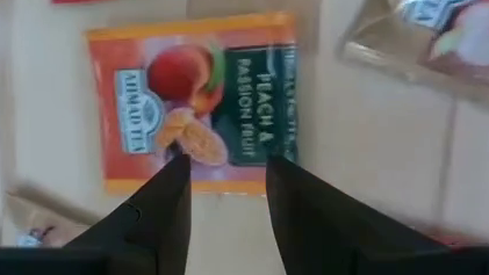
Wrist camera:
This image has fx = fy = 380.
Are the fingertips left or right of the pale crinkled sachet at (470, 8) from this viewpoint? Left
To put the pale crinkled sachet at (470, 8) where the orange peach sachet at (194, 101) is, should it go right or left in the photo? Left
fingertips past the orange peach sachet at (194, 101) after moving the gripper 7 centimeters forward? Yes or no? Yes
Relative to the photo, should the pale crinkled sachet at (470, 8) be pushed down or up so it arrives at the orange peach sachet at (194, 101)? Down
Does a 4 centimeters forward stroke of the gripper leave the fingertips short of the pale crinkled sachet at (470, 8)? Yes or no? No
